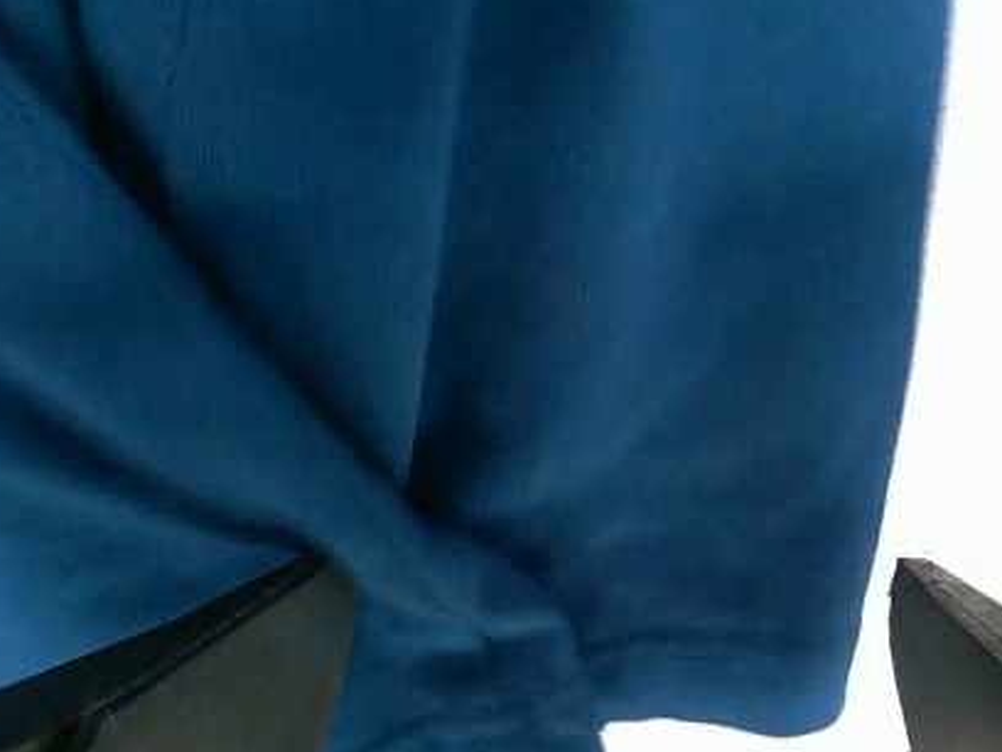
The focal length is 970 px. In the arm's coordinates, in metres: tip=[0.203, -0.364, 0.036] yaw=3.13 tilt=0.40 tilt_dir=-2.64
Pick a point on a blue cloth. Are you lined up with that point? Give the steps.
Blue cloth: at (440, 227)
Where the gripper would land: (587, 518)
Gap right in the image: about -0.017 m
Gap up in the image: about 0.054 m
Image right, in the arm's axes = (cos(yaw), sin(yaw)) = (cos(3.13), sin(3.13)) = (-1.000, 0.012)
Image up, in the arm's axes = (-sin(yaw), cos(yaw)) = (-0.012, -1.000)
Move = gap right * image right + gap up * image up = -0.017 * (-1.000, 0.012) + 0.054 * (-0.012, -1.000) = (0.016, -0.054) m
New position = tip + move = (0.203, -0.364) + (0.016, -0.054) = (0.219, -0.418) m
Distance to move = sqrt(0.016^2 + (-0.054)^2) = 0.056 m
Lined up (within 0.02 m)? 0.056 >= 0.02, so no
